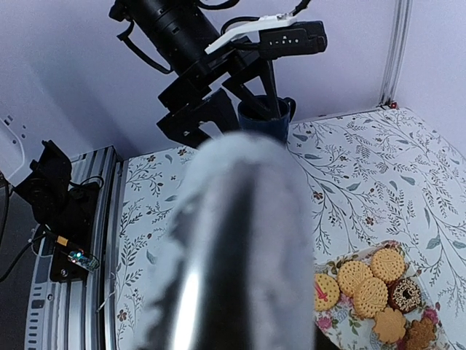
Rebuilding this photo as paper cutout layers, should the brown cookie @ (390, 322) be placed in front of the dark blue cup @ (275, 127)? Answer in JSON.
Answer:
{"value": "yes"}
Would it be wrong to deny that the brown cookie @ (390, 322) is to the left of the dark blue cup @ (275, 127), from the camera's perspective? Answer in JSON.
Answer:
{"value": "no"}
After a horizontal flip of this photo, the gripper would be on which side of the brown cookie @ (390, 322): right or left? Answer in JSON.
Answer:
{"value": "right"}
Stretching a string straight from the camera to each, which of the dark blue cup @ (275, 127) or the brown cookie @ (390, 322) needs more string? Answer in JSON.
Answer:
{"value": "the dark blue cup"}
